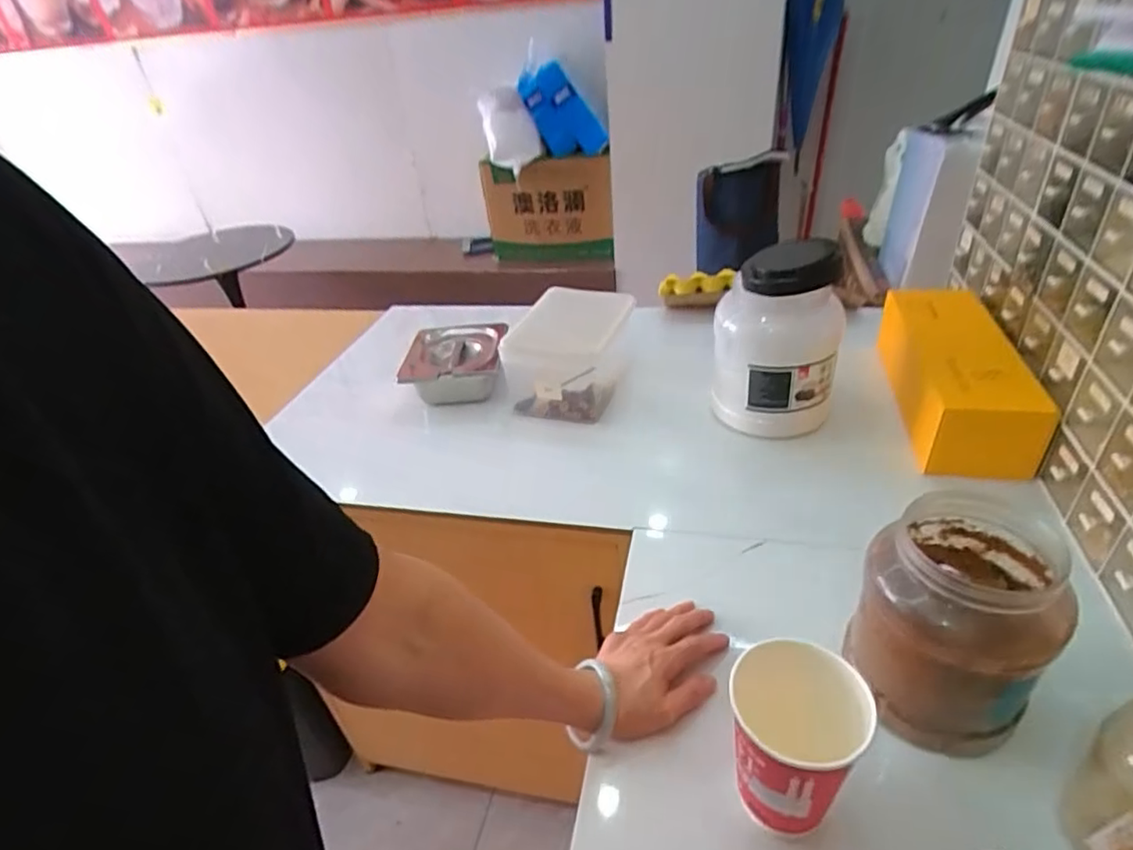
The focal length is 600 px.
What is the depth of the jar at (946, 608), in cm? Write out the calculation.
Opposite edges: (960, 491), (960, 756)
Actual size ≈ 21.2 cm
Size in pixels = 756 − 491 = 265 px
Depth = focal length × actual size / size in pixels = 600 × 21.2 / 265 = 48.0 cm
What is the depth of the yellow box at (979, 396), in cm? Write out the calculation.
Opposite edges: (965, 290), (965, 478)
Actual size ≈ 25.4 cm
Size in pixels = 478 − 290 = 188 px
Depth = focal length × actual size / size in pixels = 600 × 25.4 / 188 = 81.1 cm
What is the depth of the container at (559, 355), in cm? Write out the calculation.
Opposite edges: (566, 287), (566, 421)
Actual size ≈ 21.6 cm
Size in pixels = 421 − 287 = 134 px
Depth = focal length × actual size / size in pixels = 600 × 21.6 / 134 = 96.7 cm
